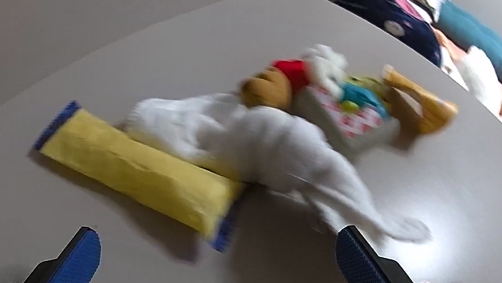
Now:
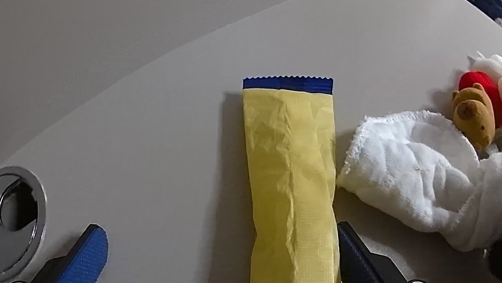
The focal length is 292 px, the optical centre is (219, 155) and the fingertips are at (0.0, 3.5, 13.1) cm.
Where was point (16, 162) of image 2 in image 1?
out of view
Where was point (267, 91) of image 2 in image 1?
[81, 111]
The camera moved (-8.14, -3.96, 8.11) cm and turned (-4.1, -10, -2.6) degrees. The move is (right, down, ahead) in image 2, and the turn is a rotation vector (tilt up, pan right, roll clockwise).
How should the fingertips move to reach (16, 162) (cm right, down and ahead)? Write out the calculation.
Match in image 1: out of view, so can't triangulate
Depth ≈ 14.0 cm
Right of the camera ≈ -11.8 cm
Down from the camera ≈ 0.4 cm
From the fingertips = (right, down, depth) − fingertips = (-11.8, 0.4, 14.0) − (0.0, 3.5, 13.1) = (-11.8, -3.1, 0.9) cm
Is that point where the fingertips would close? no
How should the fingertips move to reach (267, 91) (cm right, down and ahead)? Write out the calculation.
Match in image 1: (81, 111)
Lens distortion: too large to triangulate
Depth ≈ 14.4 cm
Right of the camera = (x − centre x) × depth / focal length = (267 − 219) × 14.4 / 292 = 2.4 cm
Down from the camera = (y − centre y) × depth / focal length = (91 − 155) × 14.4 / 292 = -3.2 cm
From the fingertips = (right, down, depth) − fingertips = (2.4, -3.2, 14.4) − (0.0, 3.5, 13.1) = (2.4, -6.7, 1.3) cm
Is that point where the fingertips would close? no
